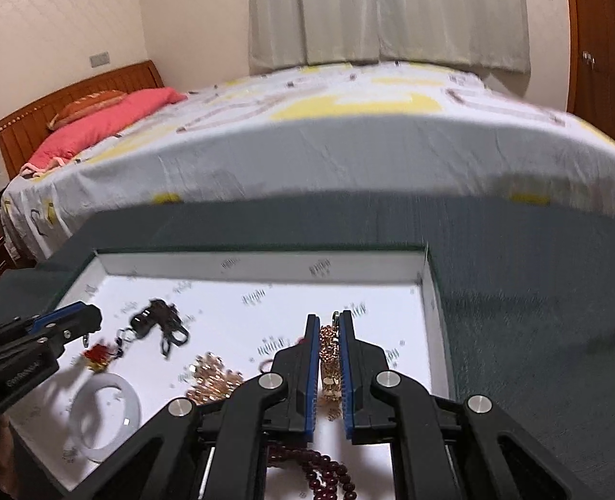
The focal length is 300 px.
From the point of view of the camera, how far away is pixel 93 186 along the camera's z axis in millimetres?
535

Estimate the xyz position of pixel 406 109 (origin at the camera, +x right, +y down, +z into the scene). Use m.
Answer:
(0.131, -0.192, 0.350)

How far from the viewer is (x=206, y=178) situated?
1.440 feet

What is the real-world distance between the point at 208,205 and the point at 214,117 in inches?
11.27

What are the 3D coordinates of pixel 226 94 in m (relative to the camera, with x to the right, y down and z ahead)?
(-0.336, -0.623, 1.037)

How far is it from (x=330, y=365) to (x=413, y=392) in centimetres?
6.8

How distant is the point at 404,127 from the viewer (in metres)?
0.33

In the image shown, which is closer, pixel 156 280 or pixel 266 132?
pixel 156 280

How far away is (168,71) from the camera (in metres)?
1.72

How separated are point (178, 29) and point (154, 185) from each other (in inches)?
74.14

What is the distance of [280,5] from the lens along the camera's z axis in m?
1.27

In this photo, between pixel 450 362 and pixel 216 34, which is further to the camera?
pixel 216 34

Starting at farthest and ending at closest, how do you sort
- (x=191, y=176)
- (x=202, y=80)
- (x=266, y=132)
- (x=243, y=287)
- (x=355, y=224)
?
(x=202, y=80)
(x=191, y=176)
(x=266, y=132)
(x=355, y=224)
(x=243, y=287)

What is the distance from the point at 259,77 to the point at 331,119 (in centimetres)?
145.9

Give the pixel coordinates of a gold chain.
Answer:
(330,362)

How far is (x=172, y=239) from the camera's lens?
350 mm

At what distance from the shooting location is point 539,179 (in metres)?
0.29

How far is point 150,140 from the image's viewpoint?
56.0cm
